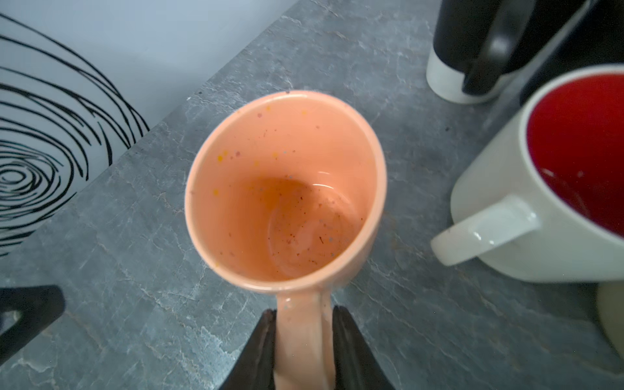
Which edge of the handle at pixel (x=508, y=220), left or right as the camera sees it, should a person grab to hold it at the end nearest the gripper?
Left
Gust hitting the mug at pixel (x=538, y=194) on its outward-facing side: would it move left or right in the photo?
Left
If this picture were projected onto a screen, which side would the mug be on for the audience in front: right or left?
Right
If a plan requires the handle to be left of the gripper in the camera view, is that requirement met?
No
